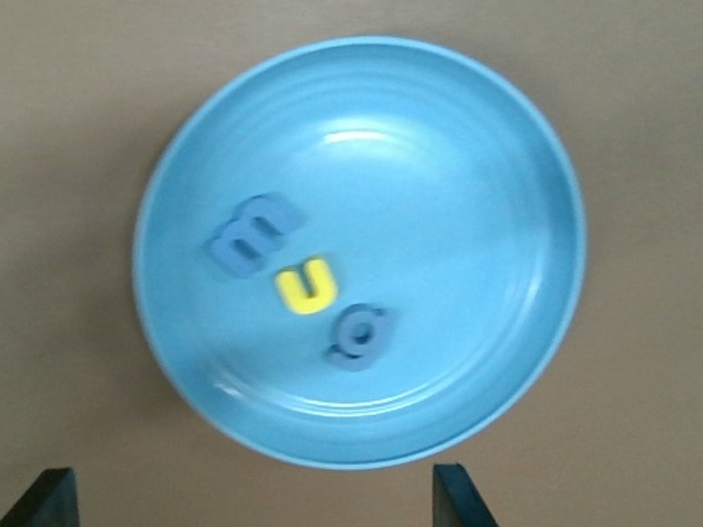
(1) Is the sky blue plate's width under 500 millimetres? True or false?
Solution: True.
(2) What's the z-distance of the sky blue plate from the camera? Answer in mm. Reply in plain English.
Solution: The distance between the camera and the sky blue plate comes out to 269 millimetres.
